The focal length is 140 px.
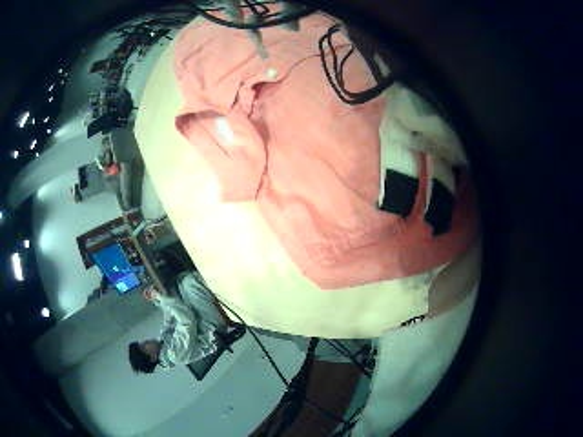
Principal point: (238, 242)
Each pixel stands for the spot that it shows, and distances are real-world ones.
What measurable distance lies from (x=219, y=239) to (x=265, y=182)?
0.144 metres

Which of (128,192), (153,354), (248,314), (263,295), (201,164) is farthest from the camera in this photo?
(128,192)

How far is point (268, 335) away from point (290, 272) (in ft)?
6.231

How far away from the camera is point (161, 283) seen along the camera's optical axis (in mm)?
894

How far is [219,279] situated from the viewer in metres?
0.318

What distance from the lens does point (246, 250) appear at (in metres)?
0.214

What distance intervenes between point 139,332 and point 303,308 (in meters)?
2.385

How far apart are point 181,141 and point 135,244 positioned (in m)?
0.984

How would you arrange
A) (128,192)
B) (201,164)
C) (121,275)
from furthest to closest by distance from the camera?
(128,192) → (121,275) → (201,164)

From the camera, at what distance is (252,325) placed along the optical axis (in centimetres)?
31.9

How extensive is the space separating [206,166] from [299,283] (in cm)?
22.0

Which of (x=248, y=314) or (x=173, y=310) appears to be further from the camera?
(x=173, y=310)

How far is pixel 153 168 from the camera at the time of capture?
0.316m

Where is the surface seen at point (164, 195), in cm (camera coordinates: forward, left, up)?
(33.1, 19.9, 12.7)

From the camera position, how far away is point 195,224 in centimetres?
28.1

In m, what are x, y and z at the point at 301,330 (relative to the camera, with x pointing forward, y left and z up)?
(0.210, -0.116, -0.163)

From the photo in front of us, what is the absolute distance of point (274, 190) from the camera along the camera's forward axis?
12.5 cm

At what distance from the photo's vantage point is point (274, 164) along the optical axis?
113mm

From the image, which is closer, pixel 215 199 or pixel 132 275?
pixel 215 199

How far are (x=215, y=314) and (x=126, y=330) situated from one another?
1739mm

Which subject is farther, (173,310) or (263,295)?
(173,310)

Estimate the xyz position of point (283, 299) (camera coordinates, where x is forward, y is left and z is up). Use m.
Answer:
(0.207, -0.074, -0.094)

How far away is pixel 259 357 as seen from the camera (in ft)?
4.337
